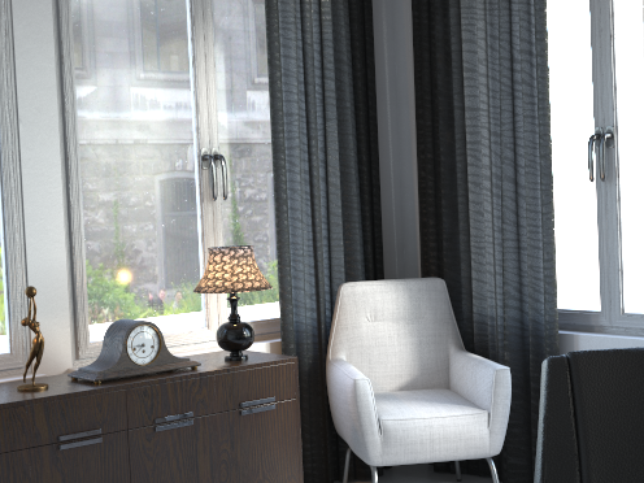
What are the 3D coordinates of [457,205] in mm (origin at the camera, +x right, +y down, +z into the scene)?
(549, -145, 4708)

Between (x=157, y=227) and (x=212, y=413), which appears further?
(x=157, y=227)

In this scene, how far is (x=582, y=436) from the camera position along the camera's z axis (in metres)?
2.37

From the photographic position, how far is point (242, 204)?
452 centimetres

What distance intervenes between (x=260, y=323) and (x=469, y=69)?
4.27 feet

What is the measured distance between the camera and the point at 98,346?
407 cm

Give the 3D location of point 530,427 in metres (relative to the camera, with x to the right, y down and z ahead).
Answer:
(0.80, 0.71, 4.45)

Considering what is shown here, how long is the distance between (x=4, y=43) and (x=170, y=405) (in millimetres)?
1340

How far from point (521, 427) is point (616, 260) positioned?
73 centimetres

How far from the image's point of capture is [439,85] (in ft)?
15.4

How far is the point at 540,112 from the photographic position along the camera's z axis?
431 centimetres

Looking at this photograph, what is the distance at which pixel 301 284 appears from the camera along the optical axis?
4512 millimetres

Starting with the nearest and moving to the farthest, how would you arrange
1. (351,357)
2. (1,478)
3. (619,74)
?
1. (1,478)
2. (619,74)
3. (351,357)

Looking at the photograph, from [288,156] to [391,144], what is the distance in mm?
682

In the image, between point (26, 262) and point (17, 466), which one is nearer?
point (17, 466)

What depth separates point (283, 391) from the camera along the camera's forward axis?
4.00 meters

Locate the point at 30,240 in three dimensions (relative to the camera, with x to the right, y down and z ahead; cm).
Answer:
(-100, 0, 391)

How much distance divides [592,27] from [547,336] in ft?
3.78

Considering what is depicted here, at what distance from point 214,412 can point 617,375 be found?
5.60 feet

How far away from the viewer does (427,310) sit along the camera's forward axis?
4.58 meters

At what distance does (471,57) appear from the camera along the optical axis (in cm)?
458

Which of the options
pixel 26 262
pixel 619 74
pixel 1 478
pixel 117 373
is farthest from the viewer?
pixel 619 74

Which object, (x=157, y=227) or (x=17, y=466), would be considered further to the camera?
(x=157, y=227)
